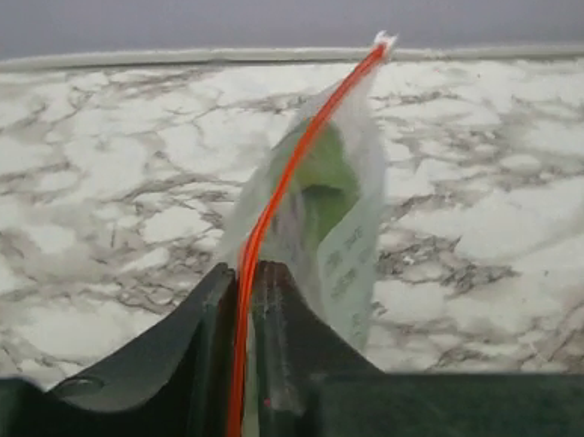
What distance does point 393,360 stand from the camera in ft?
1.407

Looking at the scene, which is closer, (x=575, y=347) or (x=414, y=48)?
(x=575, y=347)

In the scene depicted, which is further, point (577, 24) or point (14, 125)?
point (577, 24)

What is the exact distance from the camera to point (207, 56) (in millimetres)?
704

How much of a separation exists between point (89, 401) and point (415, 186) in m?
0.513

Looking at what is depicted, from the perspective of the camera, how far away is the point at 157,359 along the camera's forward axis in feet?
0.275

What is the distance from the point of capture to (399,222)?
20.60 inches

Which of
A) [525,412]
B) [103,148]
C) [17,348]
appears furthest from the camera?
[103,148]

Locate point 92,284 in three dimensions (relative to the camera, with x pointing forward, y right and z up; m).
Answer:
(0.461, -0.156, -0.051)

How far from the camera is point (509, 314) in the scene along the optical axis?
1.515 ft

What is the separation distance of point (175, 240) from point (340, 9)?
372mm

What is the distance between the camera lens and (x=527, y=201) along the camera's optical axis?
1.804ft

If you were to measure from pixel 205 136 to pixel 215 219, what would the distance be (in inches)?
4.59

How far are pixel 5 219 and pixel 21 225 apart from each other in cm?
1.7

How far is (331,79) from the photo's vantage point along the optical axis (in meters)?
0.678

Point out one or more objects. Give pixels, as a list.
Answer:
- zip-top bag [329, 195]

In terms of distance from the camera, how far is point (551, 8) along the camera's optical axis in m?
0.730

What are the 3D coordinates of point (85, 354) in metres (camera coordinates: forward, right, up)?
(0.418, -0.147, -0.097)
